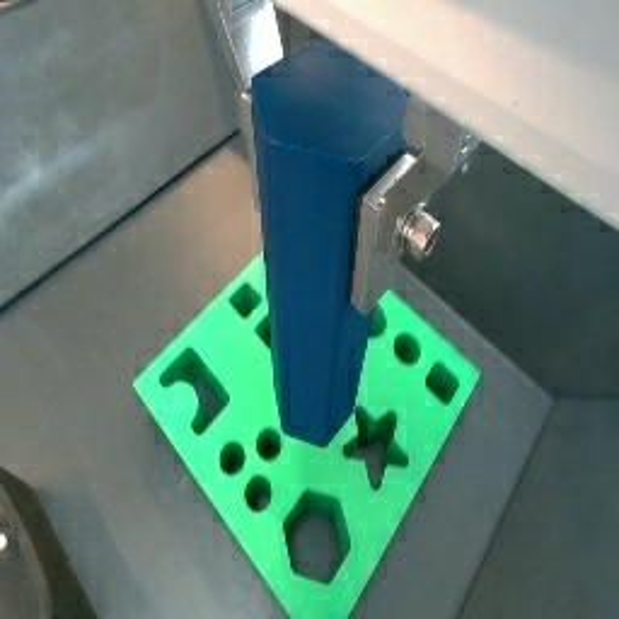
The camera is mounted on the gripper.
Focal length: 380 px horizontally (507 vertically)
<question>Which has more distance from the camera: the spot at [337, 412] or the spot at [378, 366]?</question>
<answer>the spot at [378, 366]</answer>
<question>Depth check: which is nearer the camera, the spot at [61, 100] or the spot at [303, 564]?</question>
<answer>the spot at [303, 564]</answer>
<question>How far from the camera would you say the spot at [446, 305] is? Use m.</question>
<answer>0.450 m</answer>
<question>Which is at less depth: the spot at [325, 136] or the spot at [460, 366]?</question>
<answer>the spot at [325, 136]</answer>
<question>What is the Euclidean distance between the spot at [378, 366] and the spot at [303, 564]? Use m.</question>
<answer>0.148 m</answer>
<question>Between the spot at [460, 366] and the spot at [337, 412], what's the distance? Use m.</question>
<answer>0.215 m</answer>
